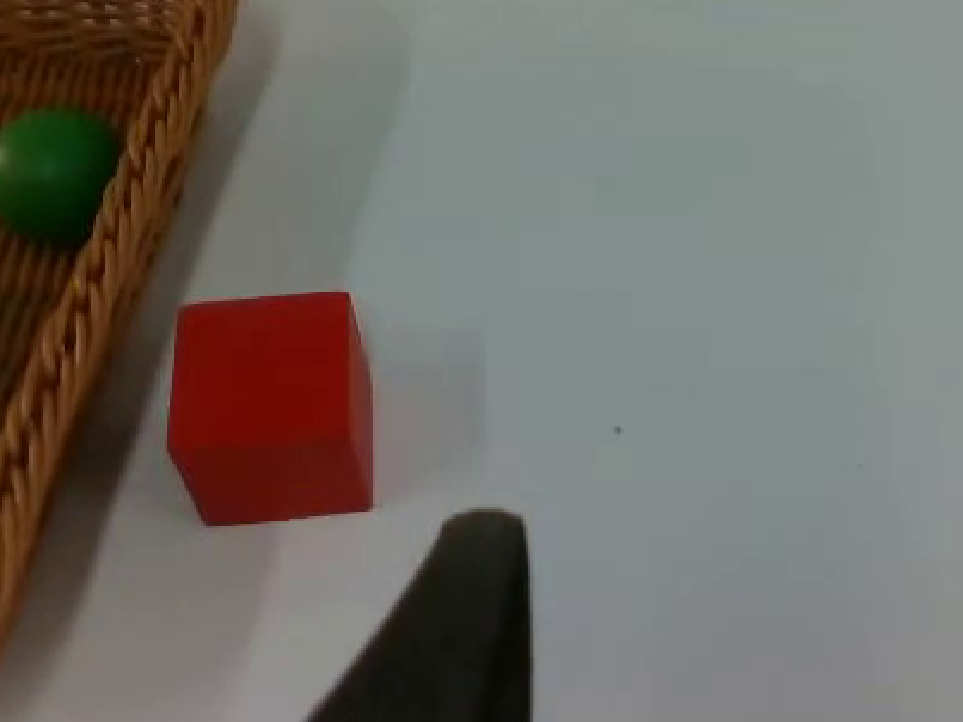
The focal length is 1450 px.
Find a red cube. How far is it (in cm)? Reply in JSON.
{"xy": [271, 405], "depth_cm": 40.1}
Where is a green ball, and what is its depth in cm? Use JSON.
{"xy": [48, 173], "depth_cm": 45.2}
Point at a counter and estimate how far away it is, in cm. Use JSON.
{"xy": [904, 84], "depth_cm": 54.2}
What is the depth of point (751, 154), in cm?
52.1
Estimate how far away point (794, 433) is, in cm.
44.8
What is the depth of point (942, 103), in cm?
53.6
